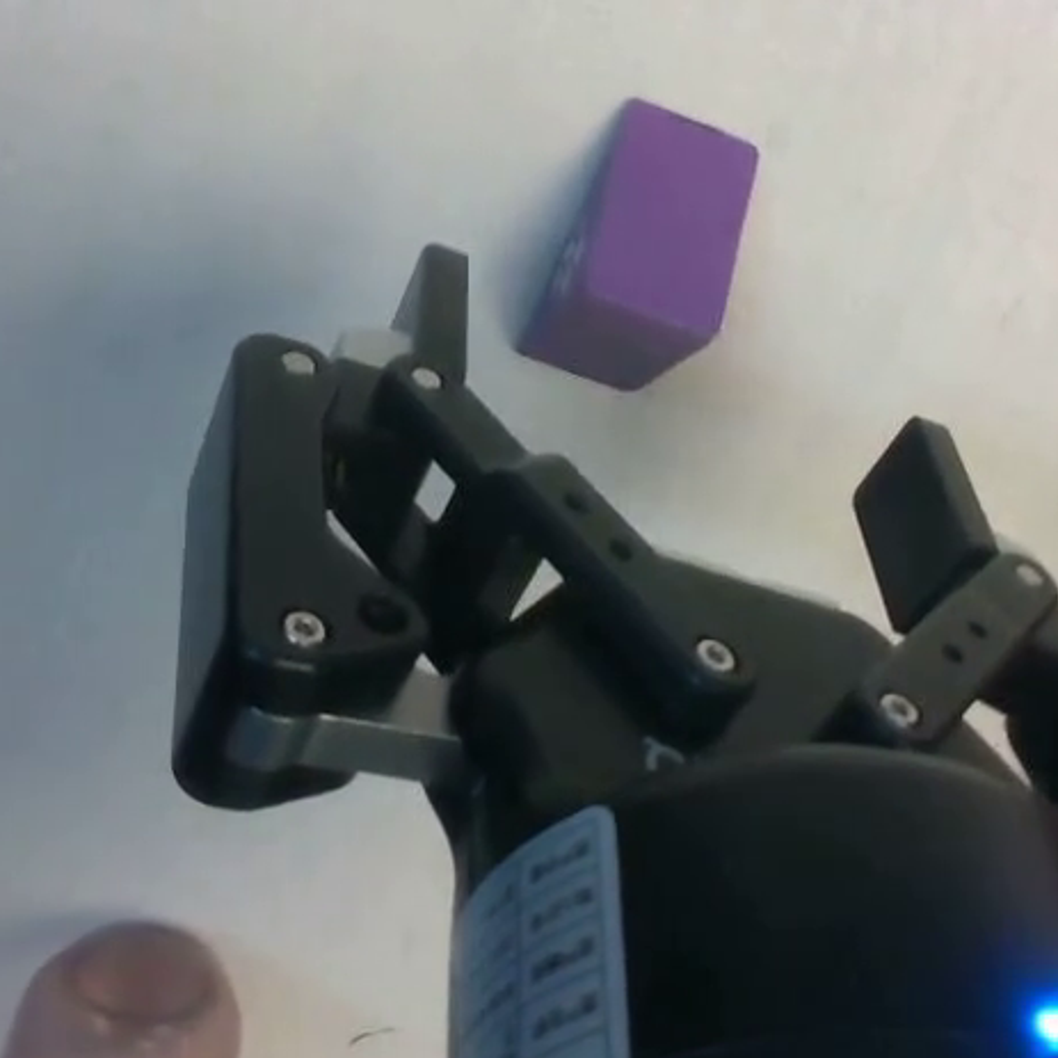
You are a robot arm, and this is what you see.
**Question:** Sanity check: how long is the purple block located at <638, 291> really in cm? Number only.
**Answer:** 5.6

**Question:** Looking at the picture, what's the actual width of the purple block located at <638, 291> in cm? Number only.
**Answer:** 3.3

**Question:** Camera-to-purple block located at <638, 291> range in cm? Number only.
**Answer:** 26.3

